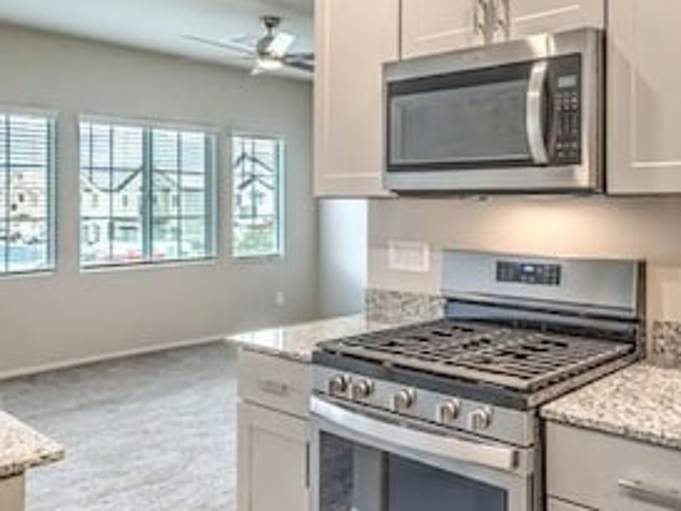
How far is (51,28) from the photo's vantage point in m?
6.08

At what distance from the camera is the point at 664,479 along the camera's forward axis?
1.37 m

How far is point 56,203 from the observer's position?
250 inches

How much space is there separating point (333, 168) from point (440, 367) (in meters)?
1.02

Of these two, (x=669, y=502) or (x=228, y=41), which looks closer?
(x=669, y=502)

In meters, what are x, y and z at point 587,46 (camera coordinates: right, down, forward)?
(0.63, -0.54, 1.70)

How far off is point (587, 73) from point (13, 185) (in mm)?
5399

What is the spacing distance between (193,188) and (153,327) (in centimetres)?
136

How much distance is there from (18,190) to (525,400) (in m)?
5.47

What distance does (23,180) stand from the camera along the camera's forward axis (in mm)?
6208

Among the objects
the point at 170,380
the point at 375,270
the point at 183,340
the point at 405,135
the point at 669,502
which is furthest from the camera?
the point at 183,340

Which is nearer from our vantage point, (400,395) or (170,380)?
(400,395)

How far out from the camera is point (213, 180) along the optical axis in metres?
7.33

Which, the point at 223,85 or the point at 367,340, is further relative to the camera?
the point at 223,85

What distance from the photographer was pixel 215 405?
511 centimetres

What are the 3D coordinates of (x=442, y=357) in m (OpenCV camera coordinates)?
(0.28, 0.27, 1.89)

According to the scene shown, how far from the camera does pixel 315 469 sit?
84.6 inches

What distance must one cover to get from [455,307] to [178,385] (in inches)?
144

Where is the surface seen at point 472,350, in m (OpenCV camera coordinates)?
(0.38, 0.27, 1.98)

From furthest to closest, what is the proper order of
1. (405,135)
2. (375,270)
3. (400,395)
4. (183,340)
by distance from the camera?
(183,340) → (375,270) → (405,135) → (400,395)

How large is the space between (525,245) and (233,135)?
544cm

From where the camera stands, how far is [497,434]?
5.29 ft

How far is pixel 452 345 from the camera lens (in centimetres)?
205
